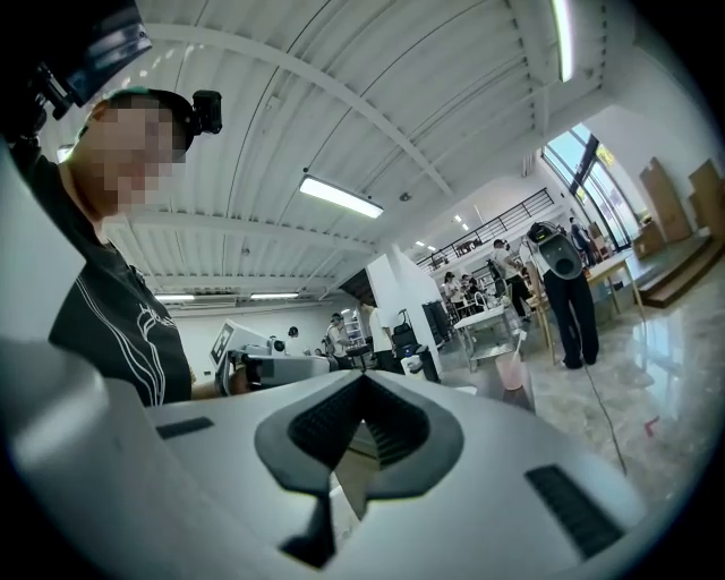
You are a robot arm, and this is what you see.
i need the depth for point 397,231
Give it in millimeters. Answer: 3020 mm
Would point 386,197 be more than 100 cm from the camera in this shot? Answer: yes
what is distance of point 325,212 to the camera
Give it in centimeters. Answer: 216.7 cm
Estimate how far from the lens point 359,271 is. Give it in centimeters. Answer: 410.9 cm
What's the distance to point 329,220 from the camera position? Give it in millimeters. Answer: 2344 mm
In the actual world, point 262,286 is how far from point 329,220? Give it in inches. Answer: 82.9 in
